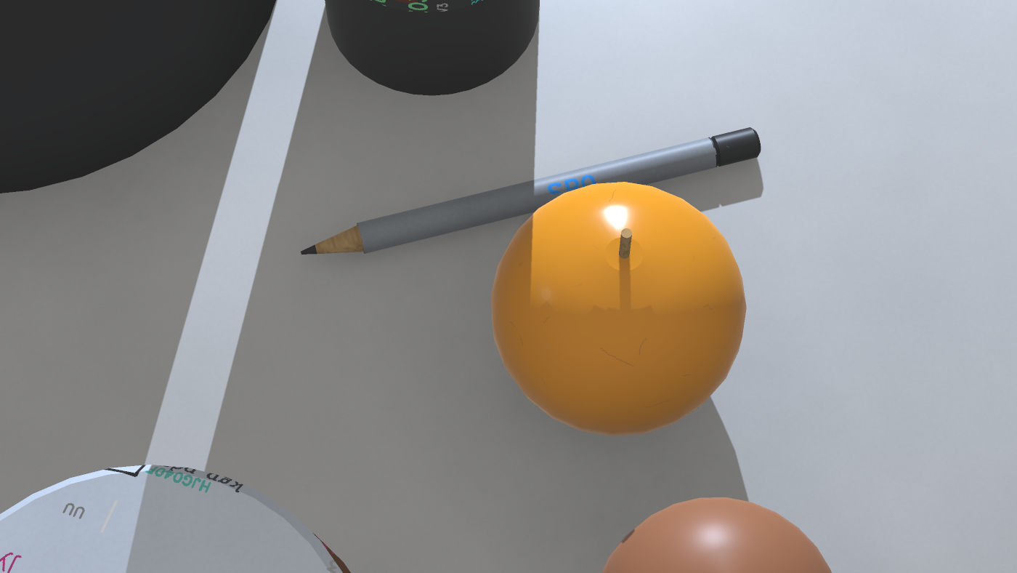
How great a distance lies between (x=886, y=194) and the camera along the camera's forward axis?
21.08 inches

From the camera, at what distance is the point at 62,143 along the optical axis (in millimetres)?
520

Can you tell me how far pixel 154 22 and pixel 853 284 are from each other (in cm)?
19.2

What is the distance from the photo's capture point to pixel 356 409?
1.662 feet

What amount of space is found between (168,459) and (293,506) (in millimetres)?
34

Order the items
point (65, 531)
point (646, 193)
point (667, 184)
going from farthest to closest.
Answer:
1. point (667, 184)
2. point (646, 193)
3. point (65, 531)

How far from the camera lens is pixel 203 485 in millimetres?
349

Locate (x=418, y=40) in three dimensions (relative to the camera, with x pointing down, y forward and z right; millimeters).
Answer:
(-65, 525, -24)

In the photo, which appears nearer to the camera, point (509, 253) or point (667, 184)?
point (509, 253)

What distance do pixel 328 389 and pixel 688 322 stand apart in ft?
0.332

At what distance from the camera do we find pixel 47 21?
473 millimetres

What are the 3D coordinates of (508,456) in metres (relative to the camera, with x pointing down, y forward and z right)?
(0.043, 0.501, 0.000)

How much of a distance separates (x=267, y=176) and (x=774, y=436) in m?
0.152

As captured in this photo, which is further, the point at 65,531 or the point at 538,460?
the point at 538,460

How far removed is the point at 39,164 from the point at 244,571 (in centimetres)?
21.5

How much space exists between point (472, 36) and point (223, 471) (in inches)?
5.16

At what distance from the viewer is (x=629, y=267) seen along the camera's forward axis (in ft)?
1.512

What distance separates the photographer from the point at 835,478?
49.9 cm

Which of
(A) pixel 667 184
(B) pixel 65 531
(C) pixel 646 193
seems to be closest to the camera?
(B) pixel 65 531

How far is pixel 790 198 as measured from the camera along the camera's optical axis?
0.535 metres

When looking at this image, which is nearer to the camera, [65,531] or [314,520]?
[65,531]

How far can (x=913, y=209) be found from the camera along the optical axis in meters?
0.533

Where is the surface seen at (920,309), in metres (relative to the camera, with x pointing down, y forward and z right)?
(0.006, 0.520, 0.107)
